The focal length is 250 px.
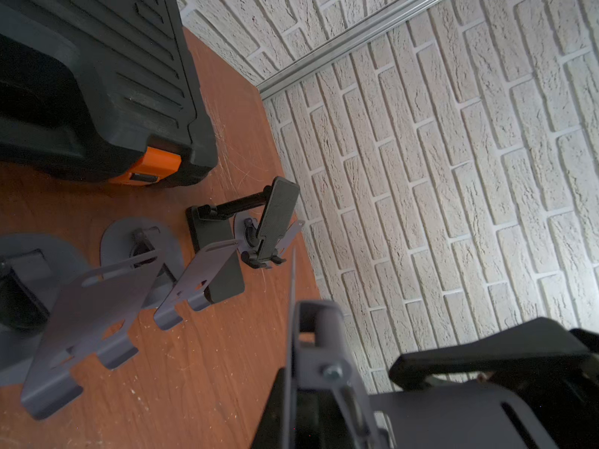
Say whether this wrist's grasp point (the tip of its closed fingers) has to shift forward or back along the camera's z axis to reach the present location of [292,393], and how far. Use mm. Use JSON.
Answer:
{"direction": "back", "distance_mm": 26}

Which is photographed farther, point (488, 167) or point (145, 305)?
point (488, 167)

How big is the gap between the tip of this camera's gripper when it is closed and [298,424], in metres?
0.032

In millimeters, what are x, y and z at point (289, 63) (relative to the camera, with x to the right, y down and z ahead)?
(-24, -381, 653)

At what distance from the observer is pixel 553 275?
0.523 metres

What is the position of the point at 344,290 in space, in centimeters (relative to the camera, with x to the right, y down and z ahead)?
(12.3, 17.1, 68.3)

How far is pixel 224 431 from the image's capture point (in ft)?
0.882

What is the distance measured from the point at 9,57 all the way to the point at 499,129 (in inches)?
28.29

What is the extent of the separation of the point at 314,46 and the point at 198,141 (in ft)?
1.717

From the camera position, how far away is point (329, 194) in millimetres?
679

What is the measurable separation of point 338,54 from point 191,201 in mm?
529

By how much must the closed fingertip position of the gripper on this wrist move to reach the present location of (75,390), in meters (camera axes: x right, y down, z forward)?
(-0.130, 0.036, 0.049)

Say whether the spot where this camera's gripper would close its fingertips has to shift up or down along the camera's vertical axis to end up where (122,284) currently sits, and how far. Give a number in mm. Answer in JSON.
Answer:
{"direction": "up", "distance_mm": 21}

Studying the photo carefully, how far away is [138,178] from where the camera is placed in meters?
0.219

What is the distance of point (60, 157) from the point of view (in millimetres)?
162

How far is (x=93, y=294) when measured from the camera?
0.412 ft

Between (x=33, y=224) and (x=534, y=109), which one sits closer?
(x=33, y=224)

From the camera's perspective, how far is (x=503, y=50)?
531mm

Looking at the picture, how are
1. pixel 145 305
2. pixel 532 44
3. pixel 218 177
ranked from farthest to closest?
pixel 532 44 → pixel 218 177 → pixel 145 305

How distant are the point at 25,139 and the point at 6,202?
0.168 feet

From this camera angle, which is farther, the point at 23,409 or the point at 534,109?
the point at 534,109

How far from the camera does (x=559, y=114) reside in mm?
504

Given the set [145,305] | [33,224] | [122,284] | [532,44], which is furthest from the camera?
[532,44]

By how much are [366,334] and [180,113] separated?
646 mm

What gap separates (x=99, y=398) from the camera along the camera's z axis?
18.0 cm

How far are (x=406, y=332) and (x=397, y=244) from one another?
213 millimetres

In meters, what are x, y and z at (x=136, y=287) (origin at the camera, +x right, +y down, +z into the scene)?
(-0.100, 0.037, 0.156)
